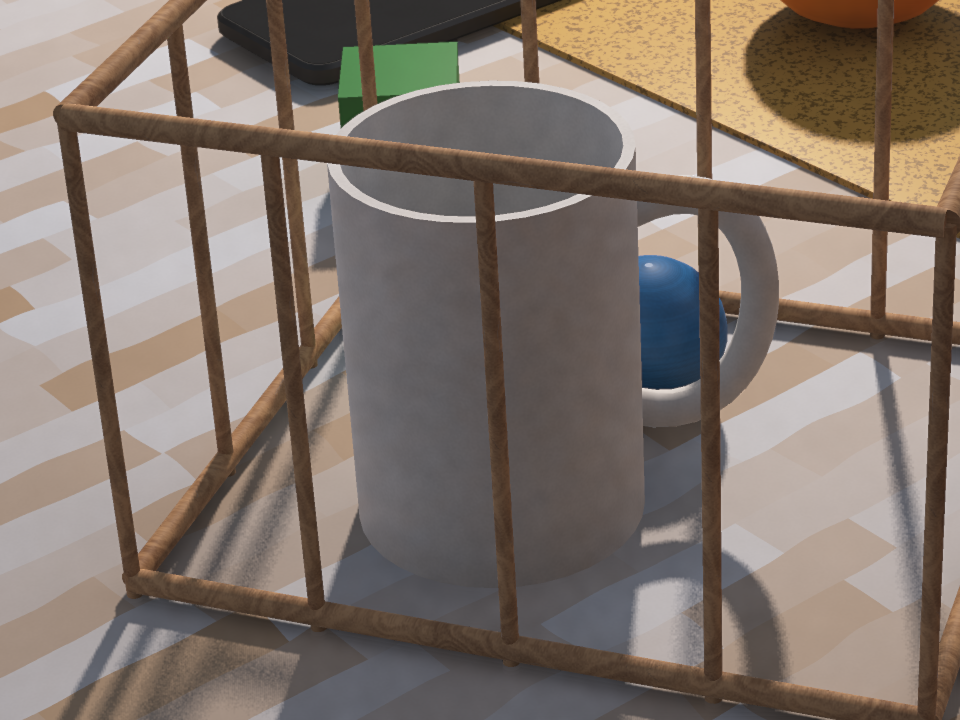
**Question:** Need the farther of the spot at pixel (63, 51) and the mug at pixel (545, 336) from the camera.
**Answer:** The spot at pixel (63, 51).

**Question:** distance from camera to the spot at pixel (284, 49)?
**Answer:** ~74.8 cm.

**Question:** What's the z-distance of the spot at pixel (646, 235) from the camera?
**Answer:** ~85.8 cm.

**Question:** How far off is the spot at pixel (402, 535) from whoever took this picture?
**Answer:** ~70.7 cm.

**Question:** I'd like the distance from the camera to the spot at pixel (619, 407).
**Answer:** ~69.5 cm.

**Question:** I want to know how far the spot at pixel (115, 60) is from the camera.
**Answer:** ~65.6 cm.

